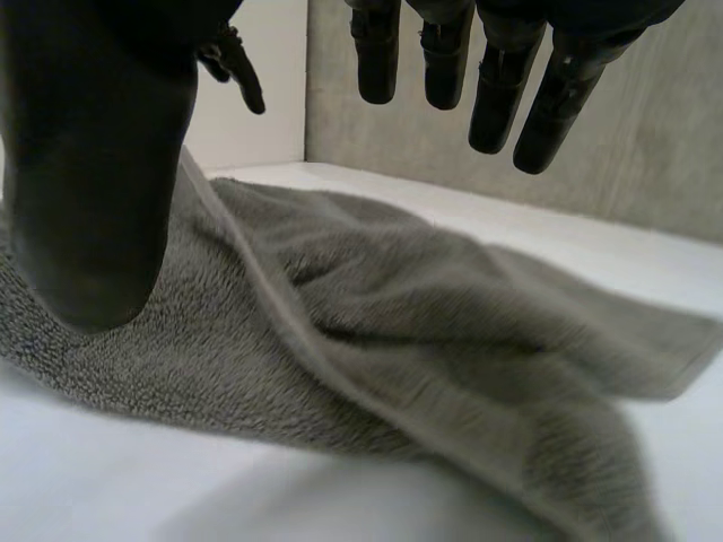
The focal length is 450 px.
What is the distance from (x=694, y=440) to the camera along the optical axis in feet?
0.652

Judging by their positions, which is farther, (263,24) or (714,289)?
(263,24)

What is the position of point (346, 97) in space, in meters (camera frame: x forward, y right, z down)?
(0.825, -0.021, -0.315)

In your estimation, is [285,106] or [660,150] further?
[285,106]

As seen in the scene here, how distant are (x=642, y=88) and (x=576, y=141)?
0.092 meters

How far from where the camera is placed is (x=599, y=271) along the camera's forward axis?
42.6 centimetres

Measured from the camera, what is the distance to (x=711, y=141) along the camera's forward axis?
0.505 meters

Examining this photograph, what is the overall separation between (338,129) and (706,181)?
585 mm

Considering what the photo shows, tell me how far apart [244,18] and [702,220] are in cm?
72.9

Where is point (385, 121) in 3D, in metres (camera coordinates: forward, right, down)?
(0.782, 0.050, -0.257)

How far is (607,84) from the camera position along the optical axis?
0.556 m

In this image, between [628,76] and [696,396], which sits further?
[628,76]

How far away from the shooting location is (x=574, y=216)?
2.023 ft

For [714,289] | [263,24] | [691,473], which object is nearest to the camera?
[691,473]

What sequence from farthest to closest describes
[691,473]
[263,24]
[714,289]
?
[263,24]
[714,289]
[691,473]

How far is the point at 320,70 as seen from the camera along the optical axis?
85.0 cm

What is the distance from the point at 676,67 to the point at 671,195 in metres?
0.148

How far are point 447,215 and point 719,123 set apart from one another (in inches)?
12.45

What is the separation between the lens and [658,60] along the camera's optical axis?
0.518m

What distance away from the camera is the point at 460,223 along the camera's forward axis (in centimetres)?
55.5

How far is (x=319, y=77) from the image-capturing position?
856 mm

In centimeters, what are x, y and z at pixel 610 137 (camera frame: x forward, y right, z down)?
(56.8, 32.6, -16.8)

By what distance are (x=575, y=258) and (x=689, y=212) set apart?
7.84 inches
